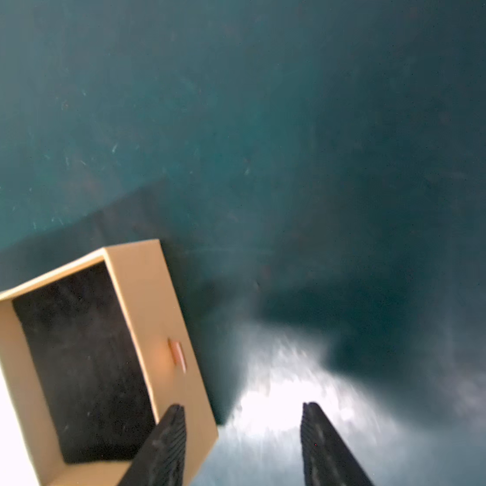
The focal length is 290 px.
Input: Should the end effector go left or right so it's aligned with the box near x=3, y=375?
Output: Left.
Input: What's the approach distance from the fingertips to the box near x=3, y=375, in centimetres?
Output: 3.5 centimeters.
